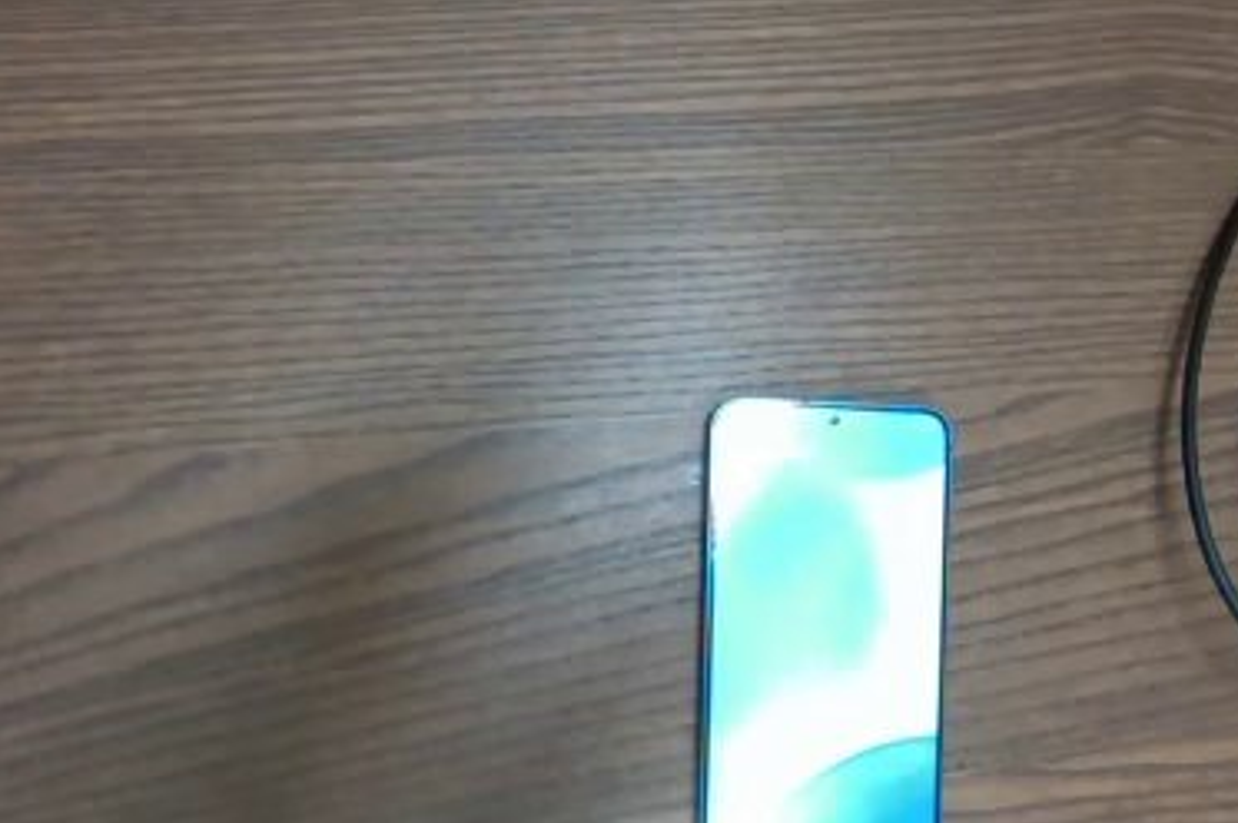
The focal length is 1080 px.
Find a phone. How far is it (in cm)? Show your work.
Position in the image: (828, 472)
Opposite edges: (705, 660), (940, 666)
Span in the image = sqrt((940 - 705)^2 + (666 - 660)^2) = 235 px
Physical span ≈ 7.3 cm
Distance from the camera = focal length * physical span / span in the image = 1080 * 7.3 / 235 = 33.5 cm
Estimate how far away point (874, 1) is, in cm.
33.9
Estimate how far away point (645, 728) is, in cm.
32.9
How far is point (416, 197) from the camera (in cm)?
31.8
